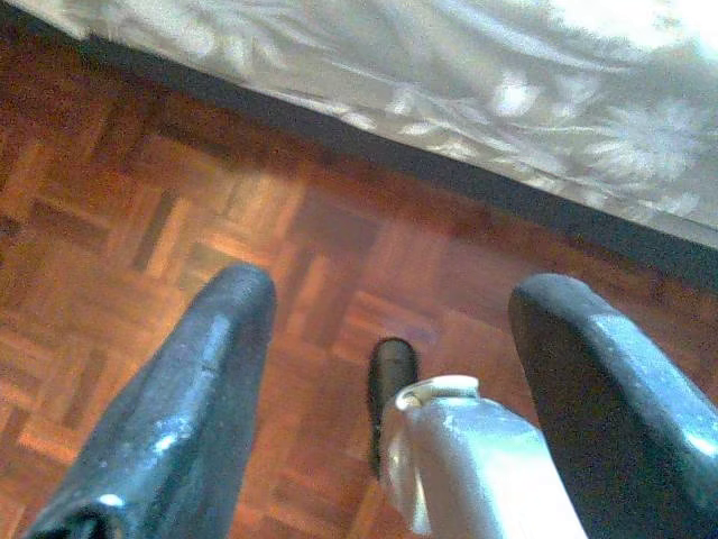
Which is nearer in depth, the spot at pixel column 173, row 268 or the spot at pixel column 357, row 111?
Options: the spot at pixel column 357, row 111 | the spot at pixel column 173, row 268
the spot at pixel column 357, row 111
Is the camera closer to the spot at pixel column 625, row 292 than to the spot at pixel column 229, row 73?
Options: Yes | No
No
What's the camera's distance to the spot at pixel column 331, row 203?
Options: 330 millimeters | 1475 millimeters | 3121 millimeters | 697 millimeters
697 millimeters
What's the depth to the spot at pixel column 189, row 28?
Options: 94 millimeters | 154 millimeters | 412 millimeters | 252 millimeters
412 millimeters
How far back from the lens is the spot at pixel column 141, row 228?
Options: 1413 millimeters | 714 millimeters | 361 millimeters
714 millimeters
Using depth, how far is the spot at pixel column 357, row 111 from the spot at pixel column 173, row 268?
Options: 417 millimeters | 1549 millimeters | 803 millimeters | 216 millimeters
417 millimeters
Estimate, in the real 3D scene, the distance from the spot at pixel column 229, row 73 to the spot at pixel column 189, row 28.
Options: 136 millimeters | 92 millimeters | 203 millimeters | 62 millimeters
62 millimeters
